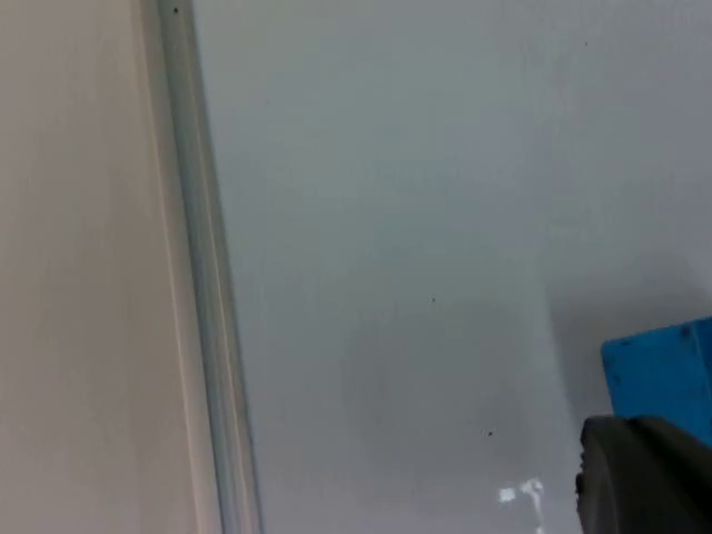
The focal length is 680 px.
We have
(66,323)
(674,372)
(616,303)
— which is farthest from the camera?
(616,303)

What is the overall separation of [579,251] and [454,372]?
0.058 m

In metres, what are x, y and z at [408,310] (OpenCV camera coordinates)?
(0.015, 0.010, 0.212)

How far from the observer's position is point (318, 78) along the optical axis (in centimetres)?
22.8

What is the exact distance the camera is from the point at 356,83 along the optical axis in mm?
229

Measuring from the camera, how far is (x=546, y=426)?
20.8cm

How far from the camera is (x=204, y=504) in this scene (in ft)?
0.628

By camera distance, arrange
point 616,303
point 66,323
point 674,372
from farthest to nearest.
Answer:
point 616,303
point 66,323
point 674,372

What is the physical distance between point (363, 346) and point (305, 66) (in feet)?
0.315

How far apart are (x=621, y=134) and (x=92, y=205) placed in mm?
175

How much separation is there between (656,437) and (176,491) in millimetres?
133

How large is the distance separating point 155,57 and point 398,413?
138mm

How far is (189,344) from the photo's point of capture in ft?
0.661

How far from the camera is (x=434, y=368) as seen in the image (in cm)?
20.8

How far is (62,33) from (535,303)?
0.174 metres

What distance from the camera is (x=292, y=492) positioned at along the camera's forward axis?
195 mm

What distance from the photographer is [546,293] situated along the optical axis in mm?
219

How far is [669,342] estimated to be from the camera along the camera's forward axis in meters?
0.181

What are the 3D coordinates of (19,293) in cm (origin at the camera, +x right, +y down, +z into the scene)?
(-9.9, 0.4, 19.9)

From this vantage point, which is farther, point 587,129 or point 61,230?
point 587,129

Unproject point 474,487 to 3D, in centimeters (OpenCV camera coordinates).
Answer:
(3.3, 6.1, 20.1)

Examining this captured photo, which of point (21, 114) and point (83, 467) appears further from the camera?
point (21, 114)

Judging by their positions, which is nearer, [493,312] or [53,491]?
[53,491]
